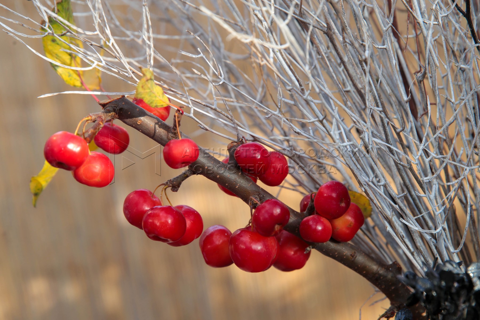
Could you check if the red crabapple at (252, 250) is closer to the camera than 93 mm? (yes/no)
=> no
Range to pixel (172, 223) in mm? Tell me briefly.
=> It's about 203 mm away.
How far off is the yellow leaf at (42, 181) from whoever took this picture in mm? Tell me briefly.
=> The yellow leaf at (42, 181) sits about 223 mm away.
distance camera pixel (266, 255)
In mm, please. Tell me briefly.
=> The depth is 210 mm.
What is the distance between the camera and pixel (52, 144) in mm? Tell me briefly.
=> 181 mm.
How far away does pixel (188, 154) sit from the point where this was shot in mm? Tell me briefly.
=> 191 mm, roughly.
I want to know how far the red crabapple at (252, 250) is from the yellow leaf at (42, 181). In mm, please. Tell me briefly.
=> My estimate is 106 mm.
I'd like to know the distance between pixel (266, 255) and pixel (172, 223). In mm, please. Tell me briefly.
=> approx 44 mm
